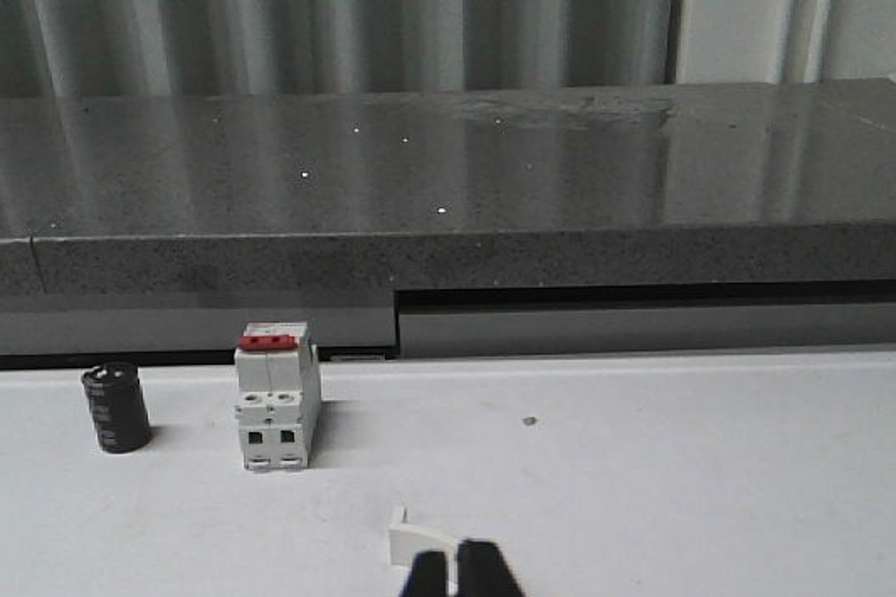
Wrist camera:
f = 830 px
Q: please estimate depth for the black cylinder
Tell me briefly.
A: Approximately 0.468 m.
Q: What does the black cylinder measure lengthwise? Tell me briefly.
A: I'd put the black cylinder at 0.053 m.
